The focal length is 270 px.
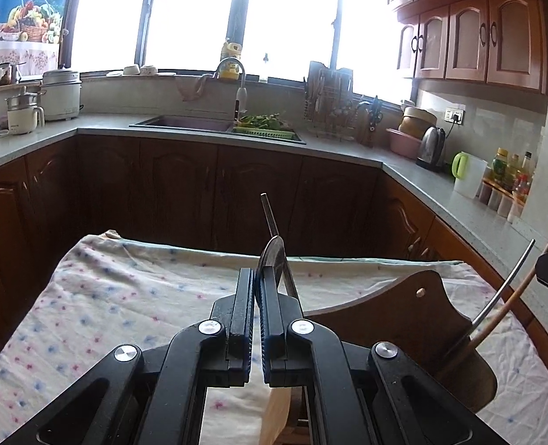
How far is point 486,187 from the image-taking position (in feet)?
2.724

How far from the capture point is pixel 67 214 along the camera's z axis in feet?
3.361

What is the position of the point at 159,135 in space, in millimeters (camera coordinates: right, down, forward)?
(-473, -359, 1020)

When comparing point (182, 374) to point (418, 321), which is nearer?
point (182, 374)

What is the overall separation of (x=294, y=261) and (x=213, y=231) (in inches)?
34.86

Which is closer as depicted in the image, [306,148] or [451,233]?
[451,233]

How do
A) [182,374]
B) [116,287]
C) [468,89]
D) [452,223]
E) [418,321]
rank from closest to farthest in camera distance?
[182,374], [418,321], [116,287], [452,223], [468,89]

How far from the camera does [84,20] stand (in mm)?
1241

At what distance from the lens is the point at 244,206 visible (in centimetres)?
119.8

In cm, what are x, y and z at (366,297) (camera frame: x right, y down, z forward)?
(5.5, 4.5, 15.1)

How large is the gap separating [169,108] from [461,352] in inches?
67.20

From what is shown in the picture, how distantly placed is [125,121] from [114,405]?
1436 mm

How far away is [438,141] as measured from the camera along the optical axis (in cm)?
112.0

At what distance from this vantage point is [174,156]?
3.510 ft

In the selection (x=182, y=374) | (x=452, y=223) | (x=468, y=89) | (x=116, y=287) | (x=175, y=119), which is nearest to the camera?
(x=182, y=374)

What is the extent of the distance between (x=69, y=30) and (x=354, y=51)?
6.977ft

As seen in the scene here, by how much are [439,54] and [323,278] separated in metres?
1.293

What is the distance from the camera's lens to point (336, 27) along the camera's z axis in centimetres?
144.3

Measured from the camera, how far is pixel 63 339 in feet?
0.719

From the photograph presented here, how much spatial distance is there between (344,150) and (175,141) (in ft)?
2.443

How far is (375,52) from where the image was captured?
5.006ft

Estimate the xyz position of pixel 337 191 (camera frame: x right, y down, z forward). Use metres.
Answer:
(0.280, -0.134, 1.176)

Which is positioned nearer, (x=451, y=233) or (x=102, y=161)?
(x=451, y=233)
